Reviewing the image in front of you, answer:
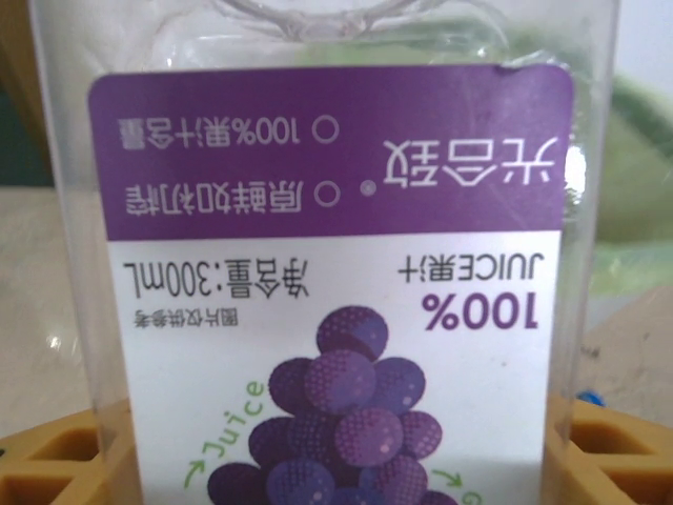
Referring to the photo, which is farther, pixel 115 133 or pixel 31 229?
pixel 31 229

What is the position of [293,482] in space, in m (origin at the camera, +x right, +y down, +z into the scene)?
(-0.006, 0.033, 0.058)

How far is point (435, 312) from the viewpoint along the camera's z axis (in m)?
0.055

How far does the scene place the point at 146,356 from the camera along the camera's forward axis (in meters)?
0.056

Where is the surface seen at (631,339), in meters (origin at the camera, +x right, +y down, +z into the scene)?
(0.397, 0.118, 0.537)

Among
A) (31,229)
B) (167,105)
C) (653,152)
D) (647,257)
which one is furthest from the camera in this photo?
(31,229)

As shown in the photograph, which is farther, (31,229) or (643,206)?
(31,229)

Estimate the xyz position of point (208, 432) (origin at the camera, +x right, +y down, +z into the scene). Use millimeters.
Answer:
(-17, 26, 57)

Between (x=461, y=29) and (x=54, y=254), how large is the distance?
567mm

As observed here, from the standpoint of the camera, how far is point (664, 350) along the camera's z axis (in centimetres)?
53.3

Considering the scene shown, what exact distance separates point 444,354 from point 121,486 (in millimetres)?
48

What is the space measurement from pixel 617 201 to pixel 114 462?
365 mm

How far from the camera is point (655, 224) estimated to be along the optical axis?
0.285 m

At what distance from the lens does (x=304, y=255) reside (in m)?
0.054

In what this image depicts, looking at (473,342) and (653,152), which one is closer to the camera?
(473,342)

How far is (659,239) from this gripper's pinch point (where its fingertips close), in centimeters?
29.6

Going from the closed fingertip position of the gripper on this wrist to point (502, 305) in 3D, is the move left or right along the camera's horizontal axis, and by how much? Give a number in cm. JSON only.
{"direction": "right", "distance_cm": 2.2}

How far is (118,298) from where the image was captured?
0.055 metres

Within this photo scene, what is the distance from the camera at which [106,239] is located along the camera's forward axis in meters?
0.054

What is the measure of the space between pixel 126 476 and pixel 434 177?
2.30 inches

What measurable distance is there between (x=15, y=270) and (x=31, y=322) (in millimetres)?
80

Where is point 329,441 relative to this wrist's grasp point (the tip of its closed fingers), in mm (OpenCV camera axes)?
(-1, -7, -36)

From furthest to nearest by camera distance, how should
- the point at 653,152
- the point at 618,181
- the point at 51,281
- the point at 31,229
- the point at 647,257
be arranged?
the point at 31,229 > the point at 51,281 > the point at 618,181 > the point at 653,152 > the point at 647,257

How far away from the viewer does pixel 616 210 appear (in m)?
0.314

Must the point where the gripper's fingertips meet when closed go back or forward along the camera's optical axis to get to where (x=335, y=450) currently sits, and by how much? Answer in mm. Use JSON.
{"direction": "back", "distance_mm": 36}

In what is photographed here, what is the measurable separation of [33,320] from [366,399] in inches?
20.05

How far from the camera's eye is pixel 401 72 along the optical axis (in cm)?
5.1
